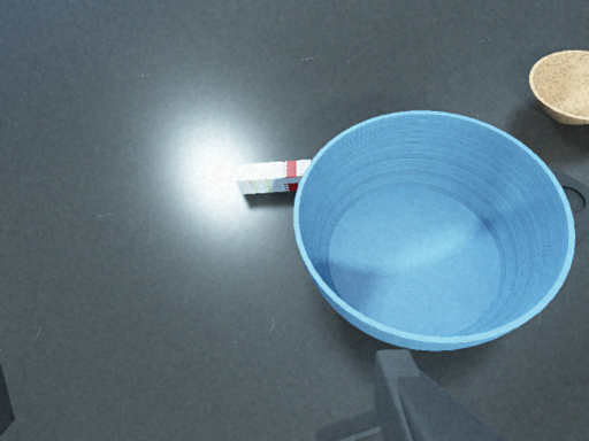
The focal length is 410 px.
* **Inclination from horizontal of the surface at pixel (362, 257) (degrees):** 0
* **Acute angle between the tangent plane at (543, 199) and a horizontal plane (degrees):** 85
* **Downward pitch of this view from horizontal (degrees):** 59
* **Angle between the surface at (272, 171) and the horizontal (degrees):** 1
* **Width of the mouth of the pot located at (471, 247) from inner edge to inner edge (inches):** 7.3
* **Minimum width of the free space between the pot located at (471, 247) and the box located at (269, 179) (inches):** 1.3
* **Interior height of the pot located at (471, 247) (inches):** 3.2
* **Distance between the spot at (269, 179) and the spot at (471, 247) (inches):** 7.7
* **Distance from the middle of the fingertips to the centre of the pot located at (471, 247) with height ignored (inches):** 6.8
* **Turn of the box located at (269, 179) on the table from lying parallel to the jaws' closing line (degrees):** 2
